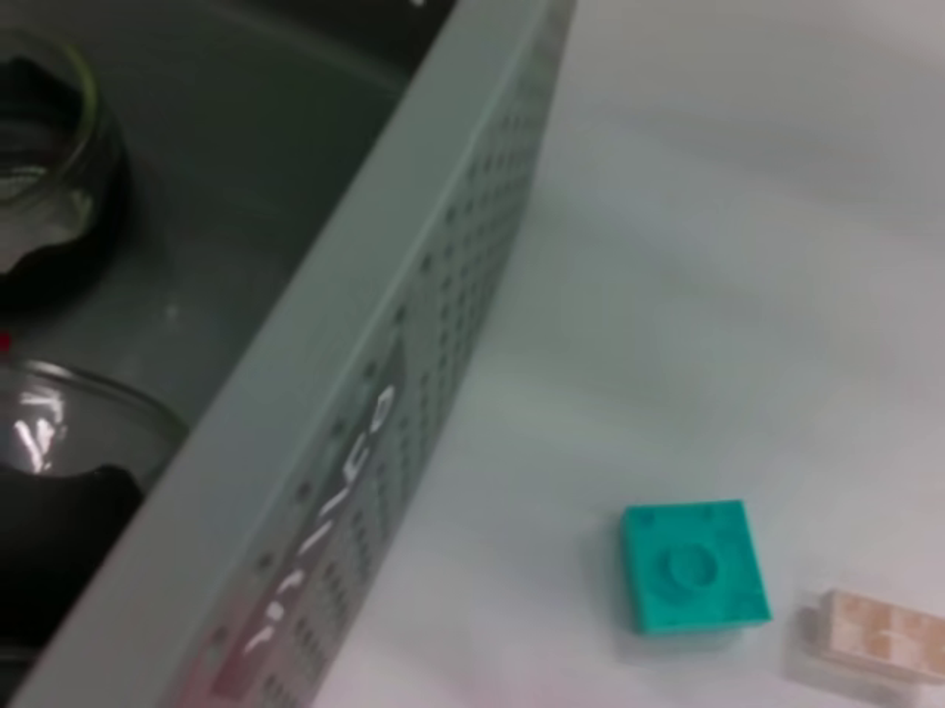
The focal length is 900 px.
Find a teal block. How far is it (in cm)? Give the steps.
Pixel: (694, 574)
Edges: (626, 574), (756, 559)
Apparent span = √((756 − 626)² + (574 − 559)²) = 131 px
True span ≈ 3.3 cm
Depth = focal length × true span ÷ apparent span = 900 × 3.3 ÷ 131 = 22.7 cm
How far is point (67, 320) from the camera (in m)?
0.26
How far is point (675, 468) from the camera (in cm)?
25.3
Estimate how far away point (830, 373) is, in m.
0.27
